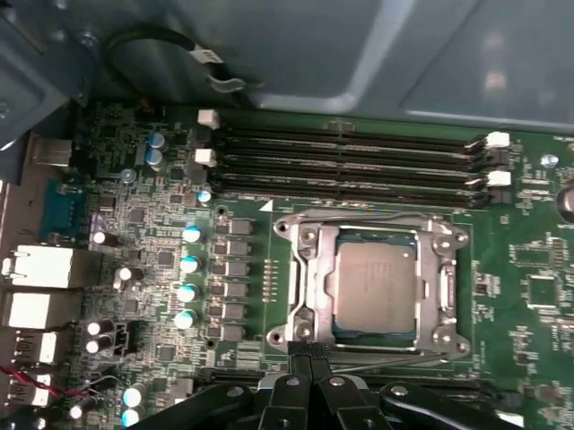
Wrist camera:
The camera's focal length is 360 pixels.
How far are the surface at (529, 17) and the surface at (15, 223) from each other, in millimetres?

211 mm

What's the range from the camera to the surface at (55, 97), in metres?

0.132 m

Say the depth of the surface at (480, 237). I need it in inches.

7.4 in

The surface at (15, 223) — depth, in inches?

5.9 in

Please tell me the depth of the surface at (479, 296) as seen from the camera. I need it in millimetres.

184 mm

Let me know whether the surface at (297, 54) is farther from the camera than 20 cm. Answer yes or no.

No

